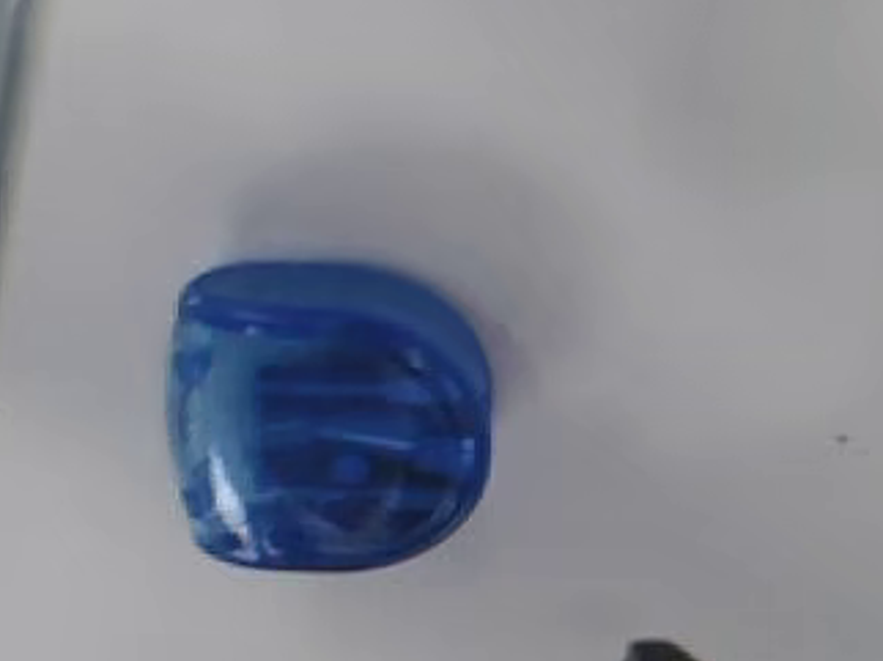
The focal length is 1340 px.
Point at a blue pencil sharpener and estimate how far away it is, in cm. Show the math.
Location: (333, 388)
Edges: (168, 416), (489, 416)
Apparent span = 489 - 168 = 321 px
Actual span ≈ 3.9 cm
Distance from the camera = focal length * actual span / apparent span = 1340 * 3.9 / 321 = 16.3 cm
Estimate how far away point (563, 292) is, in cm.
16.6
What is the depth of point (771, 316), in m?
0.16
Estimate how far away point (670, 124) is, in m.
0.16
